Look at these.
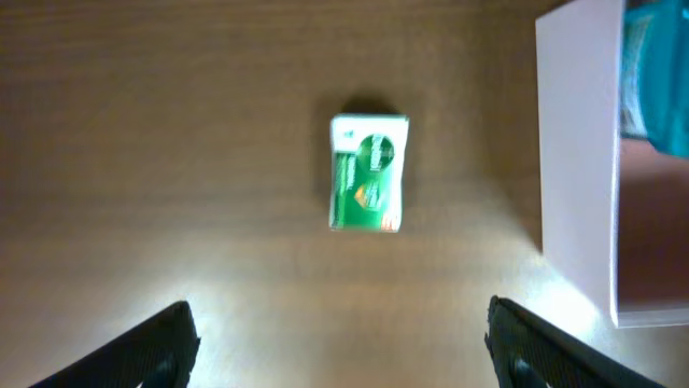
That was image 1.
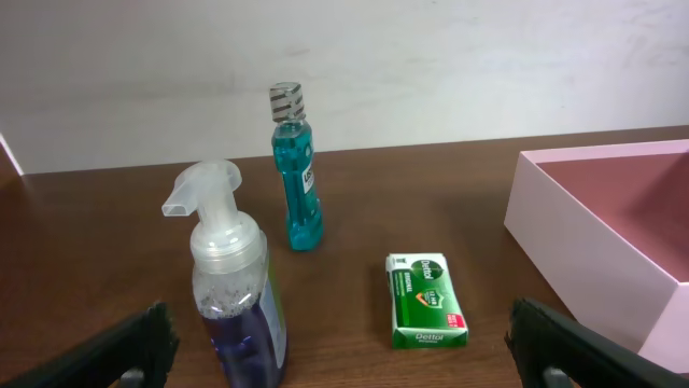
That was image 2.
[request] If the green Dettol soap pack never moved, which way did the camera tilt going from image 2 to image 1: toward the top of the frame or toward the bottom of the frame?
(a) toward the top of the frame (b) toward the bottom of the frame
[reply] b
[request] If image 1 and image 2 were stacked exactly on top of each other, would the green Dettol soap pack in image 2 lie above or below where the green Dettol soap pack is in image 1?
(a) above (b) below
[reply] b
